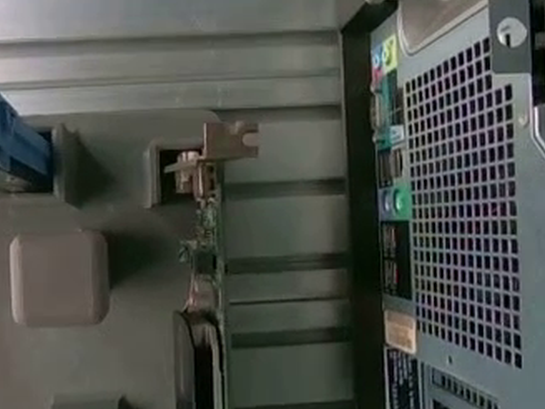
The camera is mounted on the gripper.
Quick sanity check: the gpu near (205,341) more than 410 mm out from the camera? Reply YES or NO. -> NO
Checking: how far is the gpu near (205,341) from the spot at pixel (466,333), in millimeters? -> 99 mm
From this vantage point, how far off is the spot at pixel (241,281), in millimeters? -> 347 mm
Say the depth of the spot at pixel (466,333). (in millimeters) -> 254 mm
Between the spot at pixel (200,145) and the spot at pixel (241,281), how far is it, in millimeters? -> 84 mm
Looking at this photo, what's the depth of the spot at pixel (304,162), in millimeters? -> 354 mm
